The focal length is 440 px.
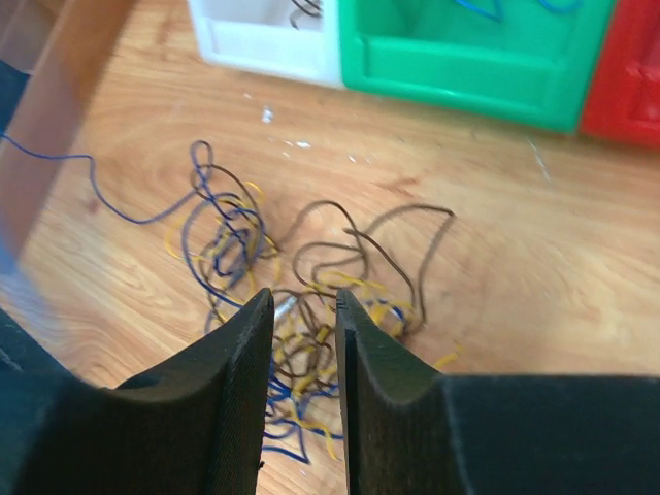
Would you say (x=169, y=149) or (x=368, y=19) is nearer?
(x=368, y=19)

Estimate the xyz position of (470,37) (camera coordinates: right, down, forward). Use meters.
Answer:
(0.079, -0.118, 0.249)

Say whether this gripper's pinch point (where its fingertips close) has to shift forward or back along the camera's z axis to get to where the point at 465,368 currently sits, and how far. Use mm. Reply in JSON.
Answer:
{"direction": "forward", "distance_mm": 56}

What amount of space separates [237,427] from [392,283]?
0.511ft

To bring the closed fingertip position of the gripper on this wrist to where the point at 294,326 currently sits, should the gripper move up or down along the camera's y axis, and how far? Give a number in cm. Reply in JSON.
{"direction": "down", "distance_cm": 2.6}

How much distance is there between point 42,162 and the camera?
38.8 centimetres

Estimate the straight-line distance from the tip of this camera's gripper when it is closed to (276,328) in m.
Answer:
0.11

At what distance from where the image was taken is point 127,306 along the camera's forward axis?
1.027 ft

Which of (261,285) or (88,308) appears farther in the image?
(88,308)

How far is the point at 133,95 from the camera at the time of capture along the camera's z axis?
0.38m

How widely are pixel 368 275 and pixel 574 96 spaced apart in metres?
0.12

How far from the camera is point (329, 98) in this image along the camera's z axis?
0.28m

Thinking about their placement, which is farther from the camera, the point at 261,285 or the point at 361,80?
the point at 261,285

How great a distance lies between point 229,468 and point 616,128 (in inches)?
7.30

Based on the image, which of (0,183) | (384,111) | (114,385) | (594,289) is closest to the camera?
(594,289)

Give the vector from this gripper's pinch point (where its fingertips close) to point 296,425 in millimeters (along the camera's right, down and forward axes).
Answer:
(-10, 75, 84)

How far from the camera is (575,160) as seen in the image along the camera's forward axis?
8.26 inches

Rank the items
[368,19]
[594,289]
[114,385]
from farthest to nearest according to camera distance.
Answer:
1. [114,385]
2. [368,19]
3. [594,289]

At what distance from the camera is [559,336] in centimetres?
19.3

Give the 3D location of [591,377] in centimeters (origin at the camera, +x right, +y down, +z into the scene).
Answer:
(2.0, 1.0, 3.4)

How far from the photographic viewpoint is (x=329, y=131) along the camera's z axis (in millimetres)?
278

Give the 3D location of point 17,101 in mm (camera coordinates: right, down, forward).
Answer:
(-262, -122, 363)

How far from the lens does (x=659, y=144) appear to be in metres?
0.17

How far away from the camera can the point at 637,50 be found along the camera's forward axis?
15.9 cm

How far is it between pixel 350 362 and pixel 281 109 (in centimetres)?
24.3

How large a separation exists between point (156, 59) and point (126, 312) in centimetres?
22.3

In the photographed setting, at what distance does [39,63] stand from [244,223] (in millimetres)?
253
